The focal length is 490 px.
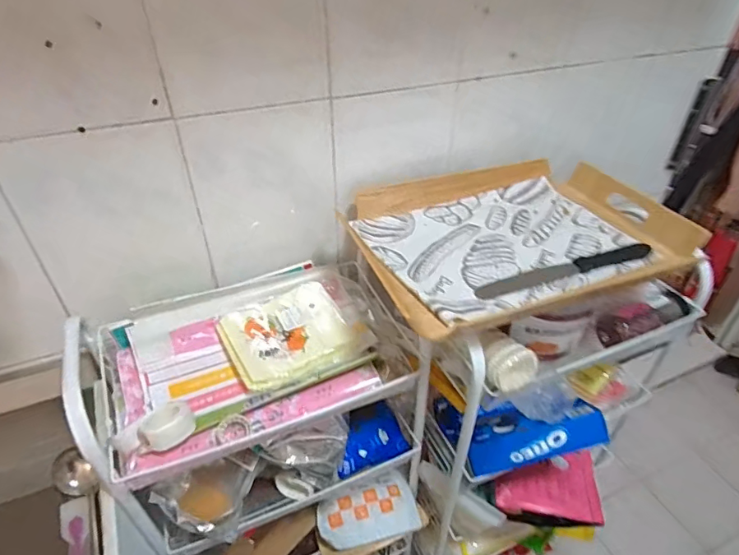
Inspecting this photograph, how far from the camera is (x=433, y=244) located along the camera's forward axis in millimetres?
690

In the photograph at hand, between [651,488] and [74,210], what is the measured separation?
1634mm

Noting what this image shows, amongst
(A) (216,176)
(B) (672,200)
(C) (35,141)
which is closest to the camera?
(C) (35,141)

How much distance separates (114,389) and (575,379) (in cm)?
70.5

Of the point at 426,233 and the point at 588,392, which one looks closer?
the point at 426,233

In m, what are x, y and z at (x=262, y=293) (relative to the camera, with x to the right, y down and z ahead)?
(-0.157, 0.027, 0.733)

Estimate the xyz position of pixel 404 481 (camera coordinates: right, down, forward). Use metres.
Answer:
(0.065, 0.376, 0.865)

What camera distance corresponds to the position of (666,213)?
0.68 metres

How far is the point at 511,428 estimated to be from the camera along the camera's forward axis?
0.74 metres

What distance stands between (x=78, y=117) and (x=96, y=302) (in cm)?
25.4

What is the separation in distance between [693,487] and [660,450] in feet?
0.43

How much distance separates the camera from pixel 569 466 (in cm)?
87.9

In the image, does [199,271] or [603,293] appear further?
[199,271]

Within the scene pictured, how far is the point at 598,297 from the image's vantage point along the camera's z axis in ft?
2.03

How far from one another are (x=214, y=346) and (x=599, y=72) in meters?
0.76

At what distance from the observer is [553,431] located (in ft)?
2.33

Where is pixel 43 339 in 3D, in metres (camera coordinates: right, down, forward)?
(-0.458, 0.090, 0.697)

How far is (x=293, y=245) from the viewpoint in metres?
0.75

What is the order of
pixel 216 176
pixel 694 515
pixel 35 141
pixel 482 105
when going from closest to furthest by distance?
pixel 35 141 < pixel 216 176 < pixel 482 105 < pixel 694 515

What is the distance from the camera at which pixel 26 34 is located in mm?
515

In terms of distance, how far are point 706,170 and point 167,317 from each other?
1982 millimetres

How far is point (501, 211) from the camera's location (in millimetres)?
758

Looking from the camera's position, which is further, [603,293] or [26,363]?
[26,363]
